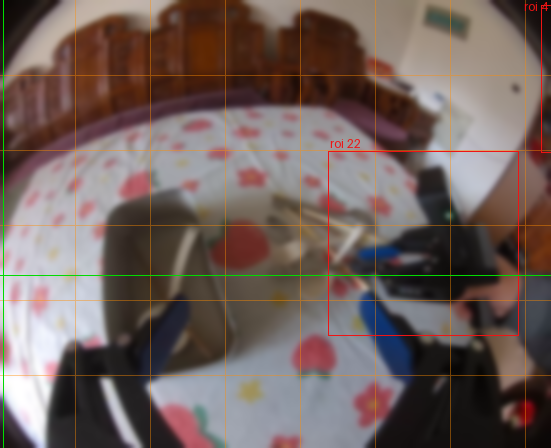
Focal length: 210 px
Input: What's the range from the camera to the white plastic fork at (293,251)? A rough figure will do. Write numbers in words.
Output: Twenty-six centimetres.
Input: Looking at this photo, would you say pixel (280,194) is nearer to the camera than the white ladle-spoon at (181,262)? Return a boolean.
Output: False
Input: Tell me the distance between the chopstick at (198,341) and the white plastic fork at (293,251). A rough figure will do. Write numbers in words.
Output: Sixteen centimetres.
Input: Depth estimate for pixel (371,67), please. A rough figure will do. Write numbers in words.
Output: One hundred fourteen centimetres.
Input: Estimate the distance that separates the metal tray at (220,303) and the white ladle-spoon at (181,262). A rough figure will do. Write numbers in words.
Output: Six centimetres.
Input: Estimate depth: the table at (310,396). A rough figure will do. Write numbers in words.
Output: Seventeen centimetres.
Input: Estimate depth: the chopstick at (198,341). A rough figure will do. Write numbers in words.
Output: Nineteen centimetres.
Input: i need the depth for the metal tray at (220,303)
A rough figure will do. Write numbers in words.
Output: Twenty-two centimetres.
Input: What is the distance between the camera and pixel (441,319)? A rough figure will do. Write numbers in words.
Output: Twenty-four centimetres.
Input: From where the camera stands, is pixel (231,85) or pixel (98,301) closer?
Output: Pixel (98,301).
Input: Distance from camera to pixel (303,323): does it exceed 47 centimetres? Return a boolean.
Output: False
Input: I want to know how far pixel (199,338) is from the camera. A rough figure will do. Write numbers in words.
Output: Nineteen centimetres.
